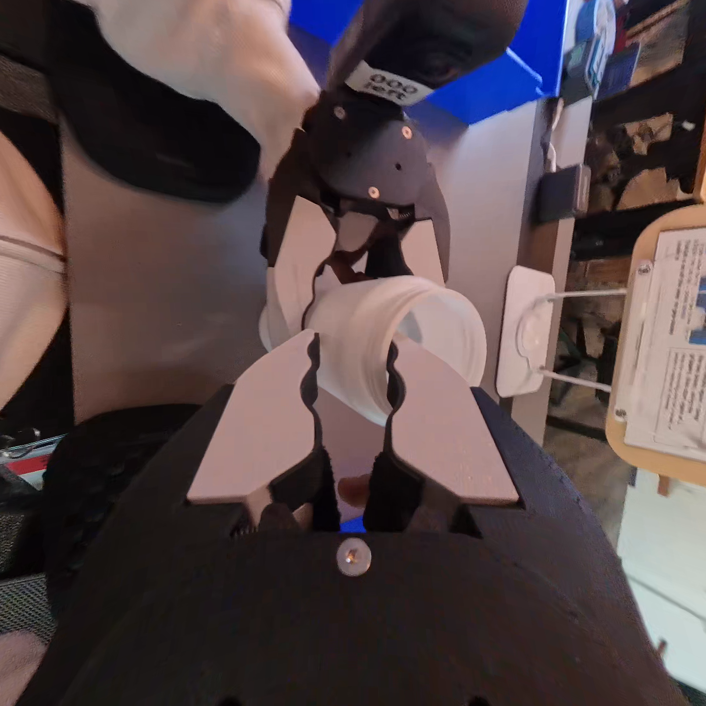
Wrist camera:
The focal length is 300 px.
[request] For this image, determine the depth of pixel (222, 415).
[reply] approximately 8.2 cm
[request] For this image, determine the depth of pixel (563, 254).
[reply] approximately 59.0 cm
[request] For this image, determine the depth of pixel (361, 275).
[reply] approximately 21.8 cm
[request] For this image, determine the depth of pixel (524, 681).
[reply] approximately 3.8 cm
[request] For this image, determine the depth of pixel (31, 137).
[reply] approximately 21.7 cm
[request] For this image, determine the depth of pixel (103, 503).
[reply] approximately 21.7 cm
